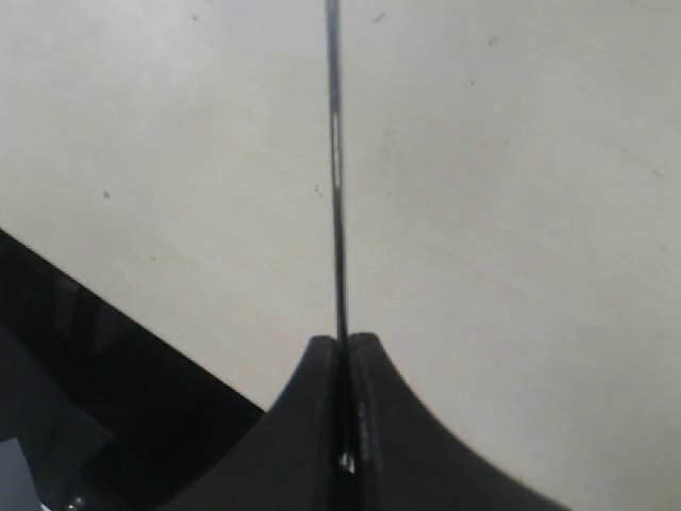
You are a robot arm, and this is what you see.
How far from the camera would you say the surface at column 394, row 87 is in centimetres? Roughly 18.4 centimeters.
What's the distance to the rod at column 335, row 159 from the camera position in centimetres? Roughly 19.8 centimeters.
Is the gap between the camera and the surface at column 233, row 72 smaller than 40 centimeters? Yes.
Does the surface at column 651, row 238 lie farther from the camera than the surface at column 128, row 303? No.
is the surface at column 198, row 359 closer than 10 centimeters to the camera No.
